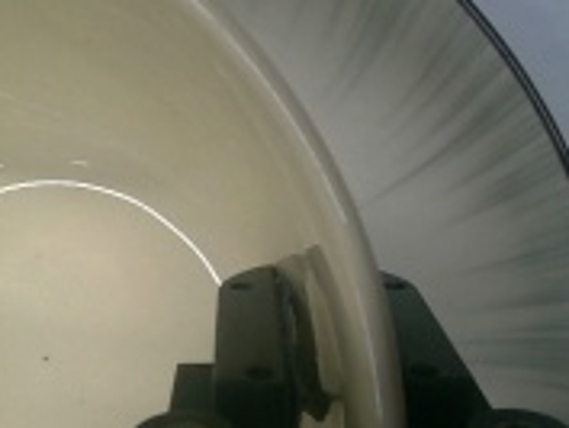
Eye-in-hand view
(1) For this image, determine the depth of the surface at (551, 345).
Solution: 9.9 cm
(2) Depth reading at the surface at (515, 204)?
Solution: 10.3 cm
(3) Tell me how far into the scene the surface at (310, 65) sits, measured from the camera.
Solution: 12.3 cm
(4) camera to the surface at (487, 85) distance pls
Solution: 10.3 cm
